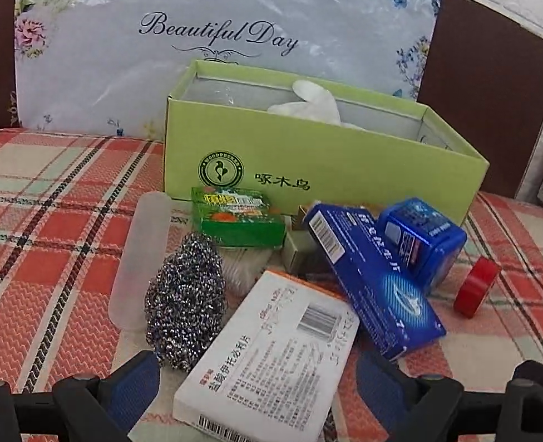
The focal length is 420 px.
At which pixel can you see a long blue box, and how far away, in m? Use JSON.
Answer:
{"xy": [369, 275], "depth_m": 0.235}

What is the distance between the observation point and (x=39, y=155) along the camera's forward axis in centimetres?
36.9

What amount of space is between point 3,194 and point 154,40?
0.227m

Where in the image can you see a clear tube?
(141,263)

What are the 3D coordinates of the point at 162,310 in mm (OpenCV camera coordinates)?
(-54, 43, 196)

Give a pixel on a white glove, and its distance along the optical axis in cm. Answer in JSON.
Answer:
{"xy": [310, 102], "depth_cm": 41.0}

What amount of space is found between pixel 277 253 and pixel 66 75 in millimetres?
328

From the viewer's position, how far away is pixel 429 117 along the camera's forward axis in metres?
0.445

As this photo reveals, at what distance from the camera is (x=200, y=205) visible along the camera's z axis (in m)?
0.287

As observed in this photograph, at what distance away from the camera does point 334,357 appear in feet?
0.664

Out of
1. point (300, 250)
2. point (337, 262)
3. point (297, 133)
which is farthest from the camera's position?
point (297, 133)

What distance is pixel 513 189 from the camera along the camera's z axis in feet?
1.739

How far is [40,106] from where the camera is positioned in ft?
1.411

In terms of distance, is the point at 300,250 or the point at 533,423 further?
the point at 300,250

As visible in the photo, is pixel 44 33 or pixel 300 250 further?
pixel 44 33

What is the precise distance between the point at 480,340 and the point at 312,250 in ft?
0.467

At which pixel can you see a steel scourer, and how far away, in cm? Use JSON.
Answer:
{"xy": [185, 302], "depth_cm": 19.9}

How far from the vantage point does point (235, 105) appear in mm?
447

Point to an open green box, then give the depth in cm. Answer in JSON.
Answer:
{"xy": [319, 163], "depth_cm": 32.5}

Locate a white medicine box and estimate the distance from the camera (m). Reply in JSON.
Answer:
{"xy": [268, 375], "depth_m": 0.185}

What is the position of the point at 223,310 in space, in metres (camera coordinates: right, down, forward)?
(-0.026, 0.047, 0.215)

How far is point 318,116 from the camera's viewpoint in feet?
1.289

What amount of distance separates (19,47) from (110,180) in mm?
230
